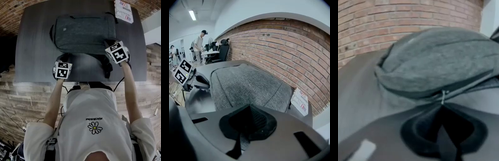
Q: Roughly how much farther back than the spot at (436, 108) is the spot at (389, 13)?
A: ~31.2 cm.
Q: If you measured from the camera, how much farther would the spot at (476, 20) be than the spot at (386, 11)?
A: ~7.0 cm.
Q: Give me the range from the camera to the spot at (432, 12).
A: ~43.3 cm.
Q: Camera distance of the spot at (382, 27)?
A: ~46.6 cm.
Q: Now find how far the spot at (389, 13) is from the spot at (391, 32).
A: ~15.1 cm.
